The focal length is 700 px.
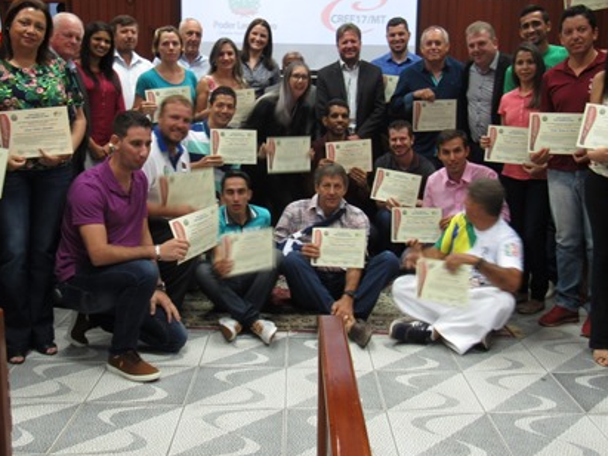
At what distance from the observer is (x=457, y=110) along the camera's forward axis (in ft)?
14.3

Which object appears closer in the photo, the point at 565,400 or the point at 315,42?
the point at 565,400

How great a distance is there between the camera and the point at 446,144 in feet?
12.6

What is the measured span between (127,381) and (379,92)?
7.88 feet

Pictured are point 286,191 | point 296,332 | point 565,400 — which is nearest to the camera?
point 565,400

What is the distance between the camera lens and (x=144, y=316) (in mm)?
3066

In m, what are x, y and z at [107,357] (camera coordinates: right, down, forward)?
(-0.91, 0.60, 3.25)

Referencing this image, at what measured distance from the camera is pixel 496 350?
11.2 ft

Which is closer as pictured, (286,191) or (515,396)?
(515,396)

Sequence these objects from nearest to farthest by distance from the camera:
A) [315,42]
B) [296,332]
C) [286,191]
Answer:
[296,332], [286,191], [315,42]

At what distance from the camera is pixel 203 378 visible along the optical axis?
3.02 m

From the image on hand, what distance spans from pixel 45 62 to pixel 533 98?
2.48 m

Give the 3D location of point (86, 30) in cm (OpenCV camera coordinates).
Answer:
(-112, -102, 357)

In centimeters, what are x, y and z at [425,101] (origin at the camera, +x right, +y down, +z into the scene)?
(72, -75, 416)

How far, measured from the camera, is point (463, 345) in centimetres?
335

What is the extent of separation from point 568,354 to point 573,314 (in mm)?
477

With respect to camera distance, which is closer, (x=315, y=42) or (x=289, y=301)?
(x=289, y=301)

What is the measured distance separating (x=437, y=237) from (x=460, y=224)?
24cm

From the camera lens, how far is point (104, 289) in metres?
3.02

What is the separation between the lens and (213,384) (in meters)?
2.96

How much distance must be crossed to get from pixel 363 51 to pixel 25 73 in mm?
4172

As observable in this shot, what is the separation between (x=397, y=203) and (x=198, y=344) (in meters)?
1.34

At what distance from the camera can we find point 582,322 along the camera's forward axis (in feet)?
12.7
